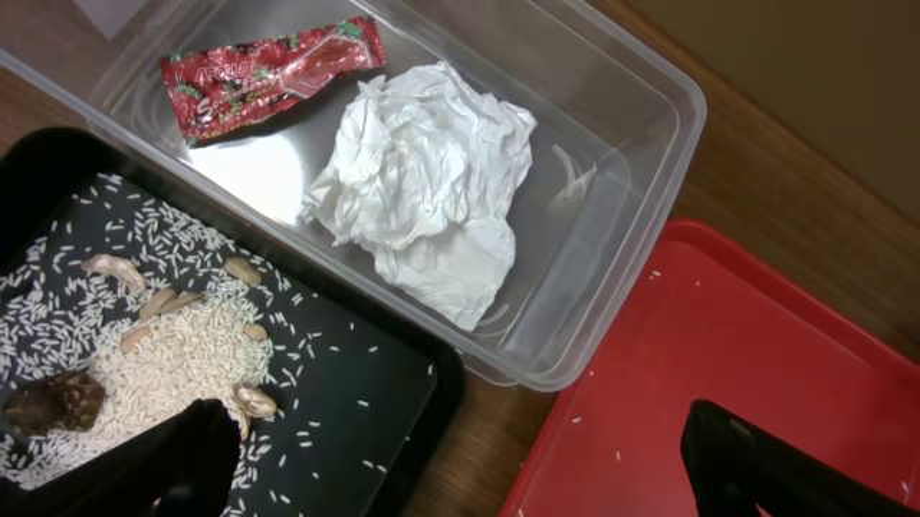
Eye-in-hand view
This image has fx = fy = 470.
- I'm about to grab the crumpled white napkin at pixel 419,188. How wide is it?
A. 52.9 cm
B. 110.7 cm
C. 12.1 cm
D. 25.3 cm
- C.
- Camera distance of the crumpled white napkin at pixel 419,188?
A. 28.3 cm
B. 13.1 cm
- A.
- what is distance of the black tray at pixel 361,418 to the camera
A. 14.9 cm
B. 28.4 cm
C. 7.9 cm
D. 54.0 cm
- B.
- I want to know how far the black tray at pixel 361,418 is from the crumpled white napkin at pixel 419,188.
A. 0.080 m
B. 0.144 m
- B.
